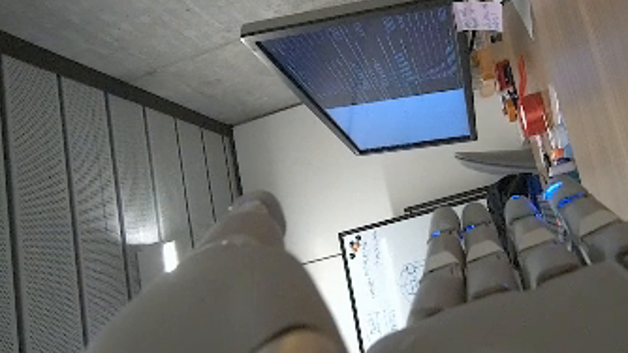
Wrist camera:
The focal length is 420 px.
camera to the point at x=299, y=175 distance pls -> Its depth is about 256.3 centimetres.
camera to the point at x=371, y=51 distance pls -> Its depth is about 75.3 centimetres.
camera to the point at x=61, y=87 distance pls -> Its depth is about 182.9 centimetres.
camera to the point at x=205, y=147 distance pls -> Its depth is about 252.2 centimetres.
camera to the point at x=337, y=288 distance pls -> Its depth is about 237.3 centimetres.
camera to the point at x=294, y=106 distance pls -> Its depth is about 262.6 centimetres.
